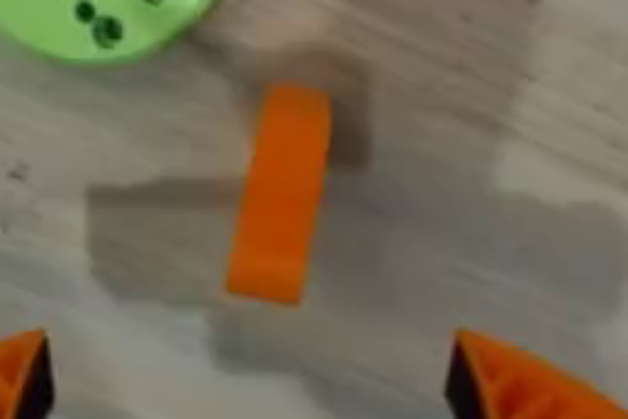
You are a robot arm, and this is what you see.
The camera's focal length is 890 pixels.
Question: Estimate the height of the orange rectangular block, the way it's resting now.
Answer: 88 millimeters

